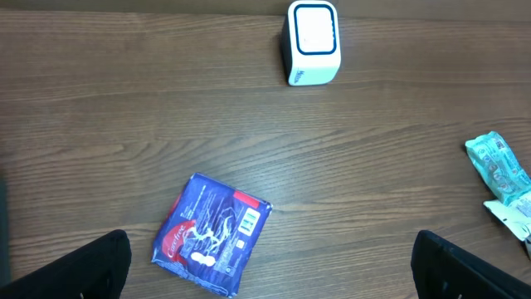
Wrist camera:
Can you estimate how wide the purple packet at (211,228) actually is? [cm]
around 11.6 cm

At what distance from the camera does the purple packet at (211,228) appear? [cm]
around 34.3 cm

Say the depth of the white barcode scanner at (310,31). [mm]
around 449 mm

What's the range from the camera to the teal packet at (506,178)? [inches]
around 19.5 in

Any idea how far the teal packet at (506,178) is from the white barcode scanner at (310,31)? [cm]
around 45.0 cm

